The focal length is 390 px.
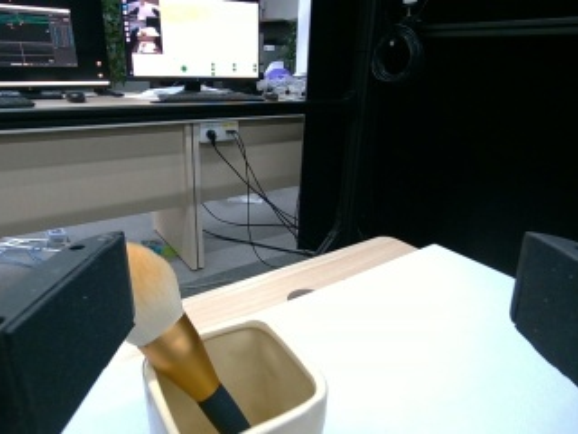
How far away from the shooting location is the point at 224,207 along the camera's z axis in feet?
8.533

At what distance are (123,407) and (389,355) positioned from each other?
0.797 feet

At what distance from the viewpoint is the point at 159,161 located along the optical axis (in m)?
1.572

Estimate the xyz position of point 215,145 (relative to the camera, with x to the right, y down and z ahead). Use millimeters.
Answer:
(-311, -303, 1660)

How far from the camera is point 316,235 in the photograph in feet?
5.328

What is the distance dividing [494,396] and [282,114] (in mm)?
1090

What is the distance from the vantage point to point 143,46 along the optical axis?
170.5 centimetres

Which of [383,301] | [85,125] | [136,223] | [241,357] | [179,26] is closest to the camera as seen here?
[241,357]

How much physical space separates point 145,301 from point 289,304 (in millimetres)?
278

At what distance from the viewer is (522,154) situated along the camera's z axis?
108.3cm

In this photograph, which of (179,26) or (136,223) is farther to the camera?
(136,223)

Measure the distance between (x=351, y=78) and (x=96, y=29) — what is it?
3.527ft

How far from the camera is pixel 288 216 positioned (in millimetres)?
2093

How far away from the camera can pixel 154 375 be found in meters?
0.204

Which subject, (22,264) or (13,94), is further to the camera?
(22,264)

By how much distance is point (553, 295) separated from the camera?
82 mm

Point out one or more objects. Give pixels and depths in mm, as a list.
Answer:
- brush (170, 340): 204 mm

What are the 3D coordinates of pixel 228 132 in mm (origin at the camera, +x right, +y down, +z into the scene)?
(-257, -357, 1663)
